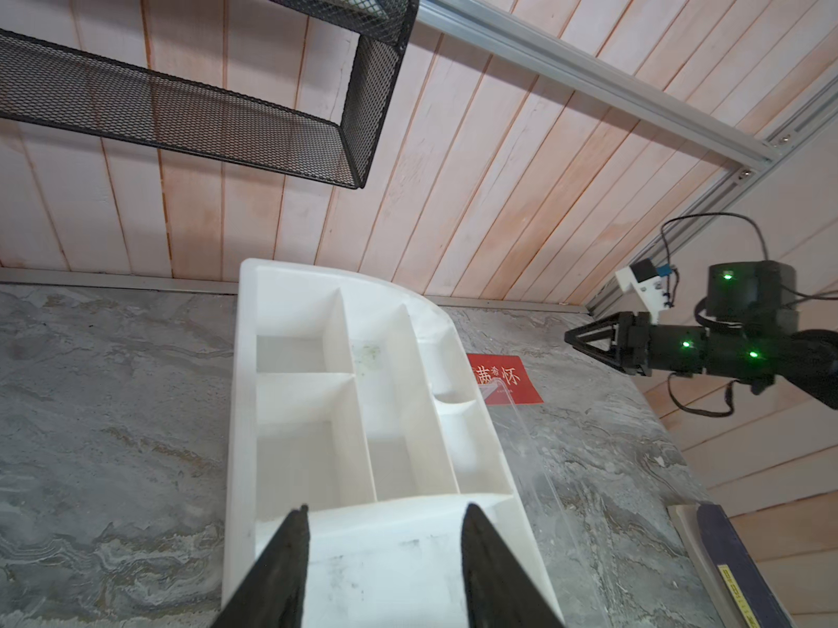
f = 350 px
* **remaining TCP advance to the white organizer @ (338, 419):** 3.9 inches
* **the white organizer @ (338, 419) L-R distance from jaws:** left: 1.1 inches
